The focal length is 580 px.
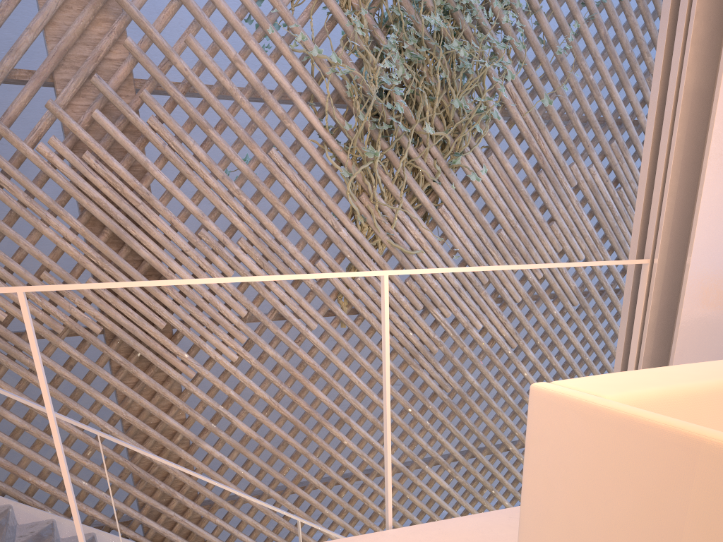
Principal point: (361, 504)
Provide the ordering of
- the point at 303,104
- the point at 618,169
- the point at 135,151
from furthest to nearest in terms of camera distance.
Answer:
the point at 618,169 → the point at 303,104 → the point at 135,151

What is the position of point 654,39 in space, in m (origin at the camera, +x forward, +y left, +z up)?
(2.66, -1.34, 2.13)

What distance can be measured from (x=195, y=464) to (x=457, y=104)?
1.77 m

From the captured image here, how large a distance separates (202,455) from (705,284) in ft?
10.8

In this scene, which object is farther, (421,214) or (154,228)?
(421,214)

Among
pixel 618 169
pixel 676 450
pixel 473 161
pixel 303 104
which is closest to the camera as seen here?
pixel 676 450

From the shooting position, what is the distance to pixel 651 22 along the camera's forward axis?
261 centimetres

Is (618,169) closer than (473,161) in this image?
No

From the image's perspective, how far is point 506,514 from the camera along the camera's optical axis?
1225 mm

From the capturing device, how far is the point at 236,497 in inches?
105

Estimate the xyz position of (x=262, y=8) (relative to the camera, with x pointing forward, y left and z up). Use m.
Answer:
(3.15, 0.54, 2.70)

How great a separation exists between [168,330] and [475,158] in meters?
1.49

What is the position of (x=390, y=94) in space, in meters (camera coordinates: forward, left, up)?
(2.24, -0.11, 1.59)

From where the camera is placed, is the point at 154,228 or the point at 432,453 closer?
the point at 154,228

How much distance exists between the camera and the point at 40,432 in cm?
211

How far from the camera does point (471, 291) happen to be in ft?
8.80

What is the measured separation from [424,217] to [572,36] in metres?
0.94

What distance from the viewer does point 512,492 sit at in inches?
127

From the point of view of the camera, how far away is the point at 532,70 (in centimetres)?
245

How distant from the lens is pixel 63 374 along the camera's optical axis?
2.08 m

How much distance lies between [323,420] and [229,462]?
1.48ft

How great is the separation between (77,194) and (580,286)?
2.36 meters

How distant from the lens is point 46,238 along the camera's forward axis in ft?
10.5
